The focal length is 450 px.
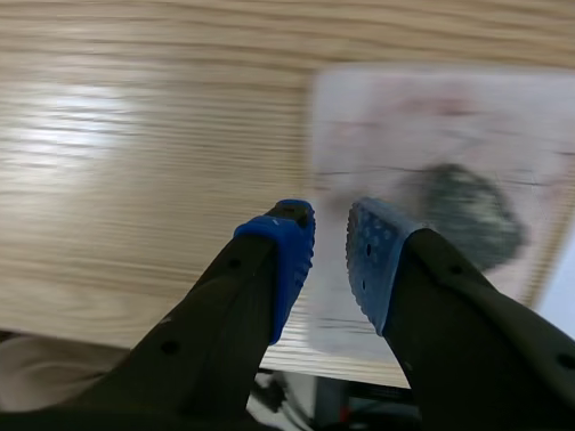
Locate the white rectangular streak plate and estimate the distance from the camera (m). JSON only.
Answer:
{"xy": [423, 113], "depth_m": 0.097}

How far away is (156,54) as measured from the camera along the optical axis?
0.365ft

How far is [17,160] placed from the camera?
0.450ft

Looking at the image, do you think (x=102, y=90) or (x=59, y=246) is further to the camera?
(x=59, y=246)

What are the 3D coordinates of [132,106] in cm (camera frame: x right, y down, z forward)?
(-4.2, -3.0, 12.1)

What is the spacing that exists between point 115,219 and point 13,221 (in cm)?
4.0

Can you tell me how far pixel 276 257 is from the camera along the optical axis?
12.1 cm

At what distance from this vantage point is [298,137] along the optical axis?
0.388 ft

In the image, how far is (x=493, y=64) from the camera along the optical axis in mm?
101

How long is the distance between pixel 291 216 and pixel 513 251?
0.059m

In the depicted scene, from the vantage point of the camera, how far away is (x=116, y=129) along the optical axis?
0.125 metres

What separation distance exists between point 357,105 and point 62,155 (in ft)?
0.297

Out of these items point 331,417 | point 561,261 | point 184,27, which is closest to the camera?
point 184,27

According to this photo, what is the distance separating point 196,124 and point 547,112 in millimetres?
83

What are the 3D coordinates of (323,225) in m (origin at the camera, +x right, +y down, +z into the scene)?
(0.010, 0.003, 0.126)

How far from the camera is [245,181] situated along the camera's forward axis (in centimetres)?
12.9

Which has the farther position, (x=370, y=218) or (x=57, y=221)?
(x=57, y=221)

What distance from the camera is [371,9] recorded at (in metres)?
0.098
